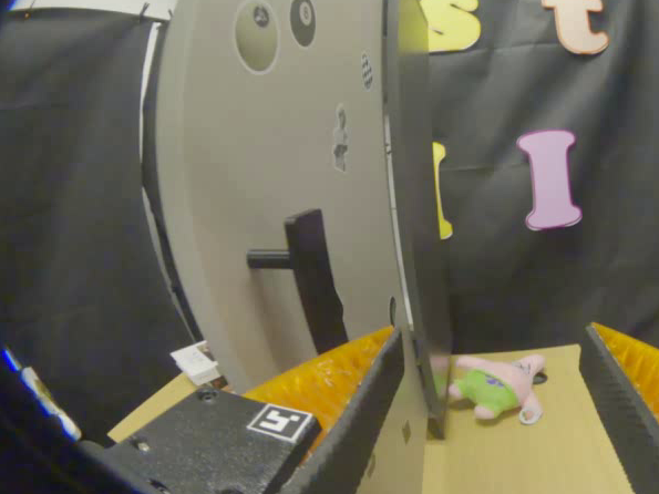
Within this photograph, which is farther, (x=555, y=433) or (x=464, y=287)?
(x=464, y=287)

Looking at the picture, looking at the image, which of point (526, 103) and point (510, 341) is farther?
point (510, 341)

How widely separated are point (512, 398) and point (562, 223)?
0.58 metres

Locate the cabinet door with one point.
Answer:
[271, 155]

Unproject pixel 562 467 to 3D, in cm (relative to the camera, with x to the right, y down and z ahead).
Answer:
(32.3, 46.3, 42.3)

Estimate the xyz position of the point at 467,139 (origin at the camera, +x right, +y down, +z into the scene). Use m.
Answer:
(0.367, -0.342, 0.901)

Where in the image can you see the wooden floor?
(510, 477)

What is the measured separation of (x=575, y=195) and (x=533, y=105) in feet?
1.06

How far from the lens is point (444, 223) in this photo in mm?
987

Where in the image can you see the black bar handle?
[310,279]

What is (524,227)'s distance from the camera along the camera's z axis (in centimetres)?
90.5

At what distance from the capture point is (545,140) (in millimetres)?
812

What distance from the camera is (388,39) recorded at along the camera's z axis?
41.7cm

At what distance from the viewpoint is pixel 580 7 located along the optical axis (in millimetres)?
650

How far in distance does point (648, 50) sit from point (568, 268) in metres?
0.84

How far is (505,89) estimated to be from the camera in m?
0.82

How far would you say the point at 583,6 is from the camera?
64.5 centimetres

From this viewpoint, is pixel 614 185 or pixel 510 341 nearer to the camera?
pixel 614 185

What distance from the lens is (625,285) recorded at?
834 millimetres

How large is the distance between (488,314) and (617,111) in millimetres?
815
